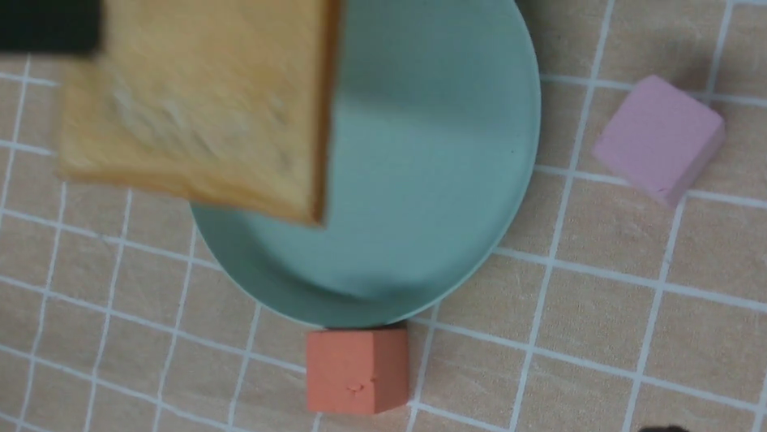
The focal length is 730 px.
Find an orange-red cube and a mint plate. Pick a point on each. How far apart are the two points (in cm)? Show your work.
Orange-red cube: pixel (357, 369), depth: about 31.9 cm
Mint plate: pixel (434, 162), depth: about 34.2 cm
Difference across the image: about 10.0 cm
Depth difference = 34.2 - 31.9 = 2.3 cm
Total distance = sqrt(difference across the image^2 + depth difference^2) = sqrt(10.0^2 + 2.3^2) = 10.3 cm
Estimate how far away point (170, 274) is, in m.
0.40
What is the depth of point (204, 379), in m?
0.39
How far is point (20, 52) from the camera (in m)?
0.27
